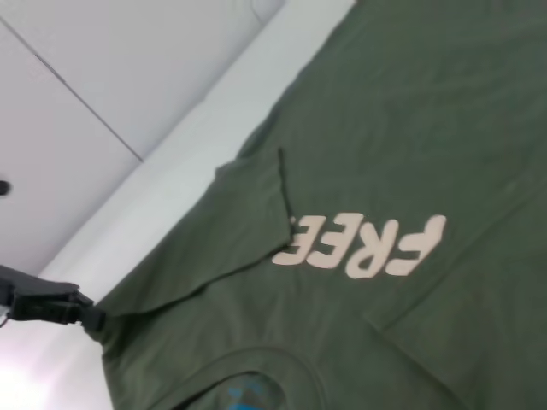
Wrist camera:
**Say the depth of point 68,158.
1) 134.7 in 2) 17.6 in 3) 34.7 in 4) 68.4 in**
3)

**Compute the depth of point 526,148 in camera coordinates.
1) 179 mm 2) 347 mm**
2)

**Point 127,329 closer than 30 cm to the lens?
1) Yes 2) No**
2)

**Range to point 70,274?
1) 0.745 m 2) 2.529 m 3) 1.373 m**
1)

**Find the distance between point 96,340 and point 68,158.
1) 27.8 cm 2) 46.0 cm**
2)

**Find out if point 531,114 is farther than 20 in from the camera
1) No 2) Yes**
1)

